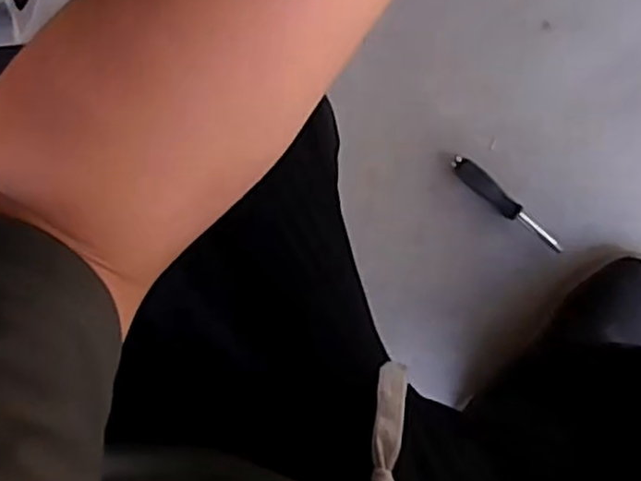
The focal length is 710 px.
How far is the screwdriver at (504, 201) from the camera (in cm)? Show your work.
Edge pixels: (452, 157), (559, 254)
Actual span parallel to the image plane: about 16.2 cm
Span in pixels = sqrt((559 - 452)^2 + (254 - 157)^2) = 144 px
Distance = focal length * actual span / span in pixels = 710 * 16.2 / 144 = 79.9 cm
